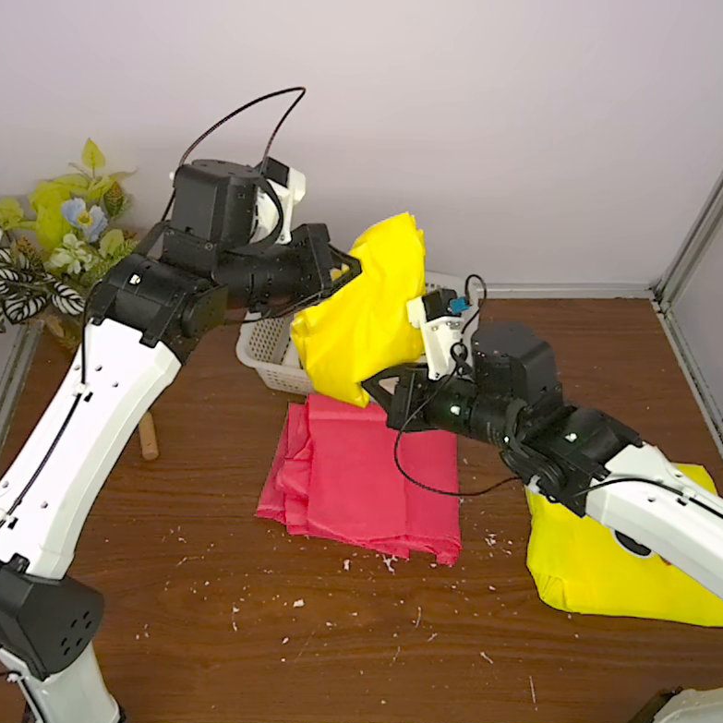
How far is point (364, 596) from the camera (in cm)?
88.2
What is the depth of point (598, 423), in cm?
57.2
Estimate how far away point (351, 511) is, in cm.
90.0
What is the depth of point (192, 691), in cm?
81.3
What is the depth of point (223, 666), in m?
0.830
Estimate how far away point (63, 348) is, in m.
1.139
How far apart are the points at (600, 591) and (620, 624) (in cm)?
4.9
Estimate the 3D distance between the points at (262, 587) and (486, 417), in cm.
42.9
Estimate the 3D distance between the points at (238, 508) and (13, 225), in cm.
52.6
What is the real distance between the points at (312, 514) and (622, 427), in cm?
45.2
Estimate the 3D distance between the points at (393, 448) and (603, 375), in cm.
63.2
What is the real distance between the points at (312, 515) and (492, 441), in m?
0.347
